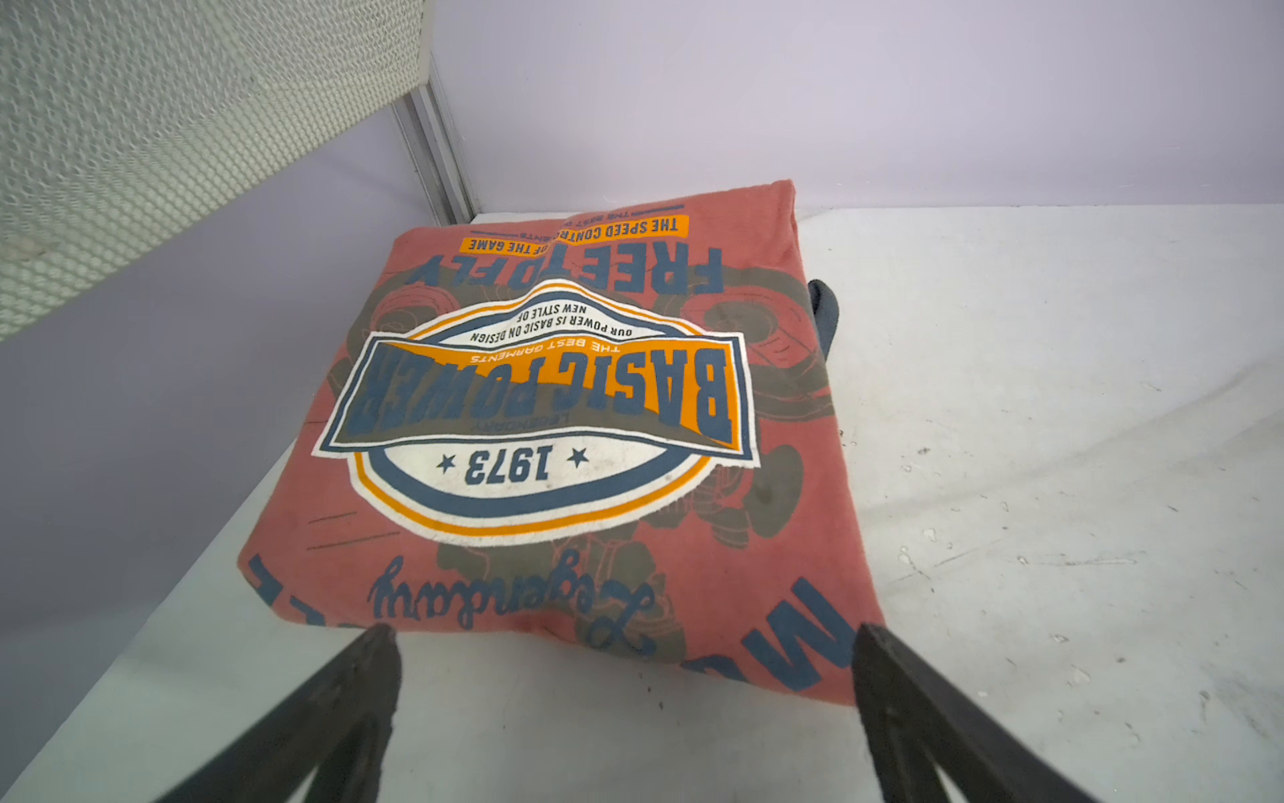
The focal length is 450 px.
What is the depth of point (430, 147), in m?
0.40
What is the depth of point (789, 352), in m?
0.19
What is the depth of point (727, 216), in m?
0.24
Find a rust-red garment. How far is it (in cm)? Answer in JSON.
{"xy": [556, 418], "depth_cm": 17.2}
